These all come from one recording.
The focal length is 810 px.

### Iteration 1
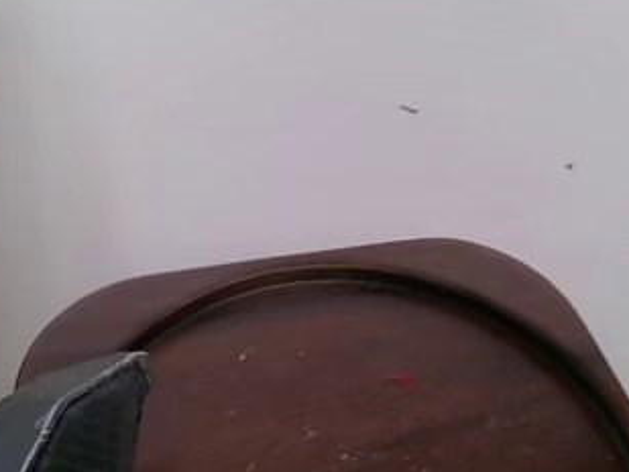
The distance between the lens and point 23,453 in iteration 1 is 6 centimeters.

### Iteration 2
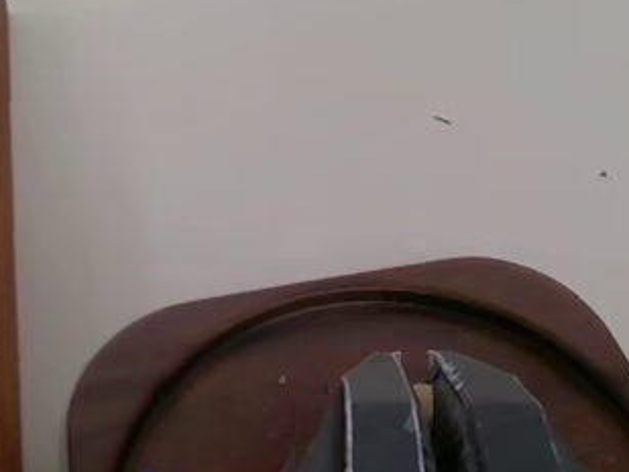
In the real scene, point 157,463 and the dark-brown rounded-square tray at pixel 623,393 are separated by 8 centimeters, point to point.
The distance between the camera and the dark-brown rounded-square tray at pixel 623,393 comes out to 13 centimeters.
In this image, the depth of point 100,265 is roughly 16 centimeters.
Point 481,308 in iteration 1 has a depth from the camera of 14 centimeters.
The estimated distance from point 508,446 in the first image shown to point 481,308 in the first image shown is 3 centimeters.
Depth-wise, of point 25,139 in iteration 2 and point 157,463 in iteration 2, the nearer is point 157,463 in iteration 2.
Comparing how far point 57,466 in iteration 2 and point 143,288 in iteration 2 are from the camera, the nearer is point 57,466 in iteration 2.
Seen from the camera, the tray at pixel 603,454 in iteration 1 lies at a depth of 12 centimeters.
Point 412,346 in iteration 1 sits 13 centimeters from the camera.
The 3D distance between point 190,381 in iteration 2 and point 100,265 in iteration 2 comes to 4 centimeters.
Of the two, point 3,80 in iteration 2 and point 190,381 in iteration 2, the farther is point 3,80 in iteration 2.
